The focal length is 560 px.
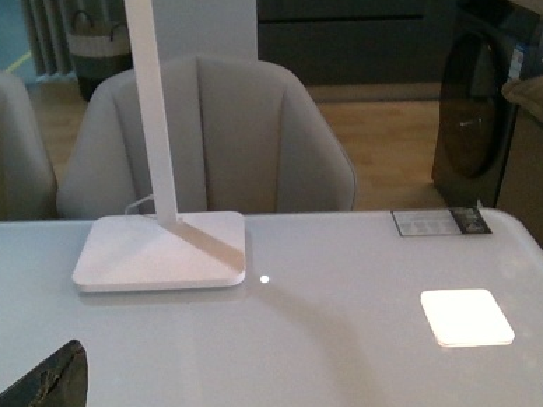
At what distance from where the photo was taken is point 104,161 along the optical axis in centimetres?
79.9

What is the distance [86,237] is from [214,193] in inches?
9.47

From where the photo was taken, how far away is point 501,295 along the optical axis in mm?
611

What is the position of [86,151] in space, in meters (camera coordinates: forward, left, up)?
(0.796, 0.263, 0.073)

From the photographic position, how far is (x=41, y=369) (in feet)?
0.286

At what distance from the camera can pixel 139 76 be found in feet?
2.037

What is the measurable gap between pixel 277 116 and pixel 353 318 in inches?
15.70

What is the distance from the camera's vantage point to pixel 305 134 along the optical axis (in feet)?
2.790

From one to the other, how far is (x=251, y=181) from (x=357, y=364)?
0.418 meters

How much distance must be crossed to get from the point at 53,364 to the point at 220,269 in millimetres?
550

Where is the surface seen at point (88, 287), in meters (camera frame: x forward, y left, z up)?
(0.615, 0.203, -0.094)

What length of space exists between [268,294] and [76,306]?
0.680ft

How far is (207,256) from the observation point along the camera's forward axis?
2.151 ft

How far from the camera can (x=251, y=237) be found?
688 millimetres

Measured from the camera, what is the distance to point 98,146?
80.2 cm

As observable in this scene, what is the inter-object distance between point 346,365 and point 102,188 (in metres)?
0.448

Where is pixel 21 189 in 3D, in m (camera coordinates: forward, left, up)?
(0.857, 0.384, 0.021)

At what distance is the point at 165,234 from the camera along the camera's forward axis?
69.3cm
